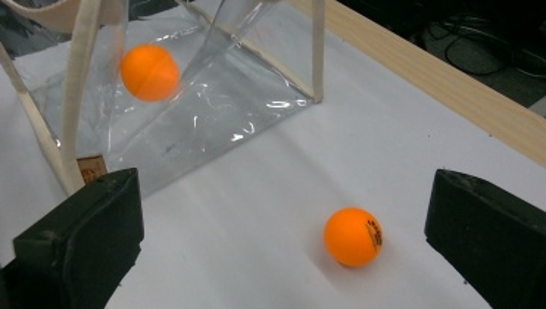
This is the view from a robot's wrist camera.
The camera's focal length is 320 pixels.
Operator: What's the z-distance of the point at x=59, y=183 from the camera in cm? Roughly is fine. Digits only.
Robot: 27
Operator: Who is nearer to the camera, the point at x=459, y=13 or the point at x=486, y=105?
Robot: point at x=486, y=105
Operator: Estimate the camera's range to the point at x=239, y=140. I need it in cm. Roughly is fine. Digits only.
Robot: 30
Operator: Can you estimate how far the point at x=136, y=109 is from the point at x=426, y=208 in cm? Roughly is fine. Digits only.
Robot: 29
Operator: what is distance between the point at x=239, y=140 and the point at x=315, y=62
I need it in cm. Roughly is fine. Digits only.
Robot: 10
